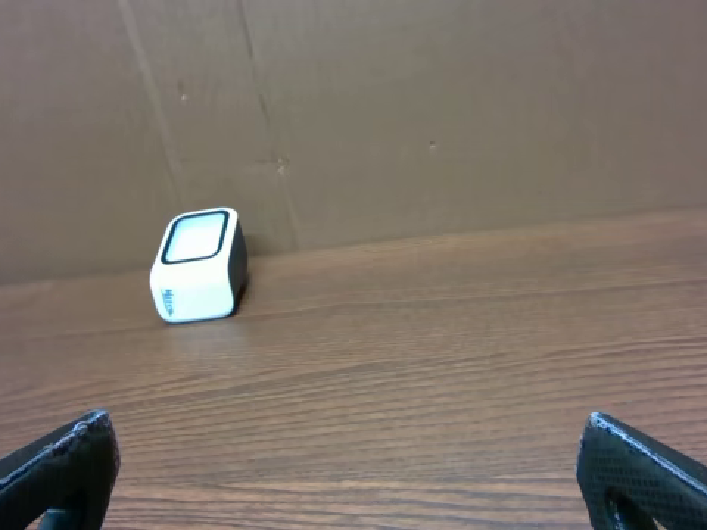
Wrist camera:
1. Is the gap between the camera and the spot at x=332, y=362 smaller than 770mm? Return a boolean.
True
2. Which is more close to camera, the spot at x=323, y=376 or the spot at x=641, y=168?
The spot at x=323, y=376.
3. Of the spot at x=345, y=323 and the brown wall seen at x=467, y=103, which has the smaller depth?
The spot at x=345, y=323.
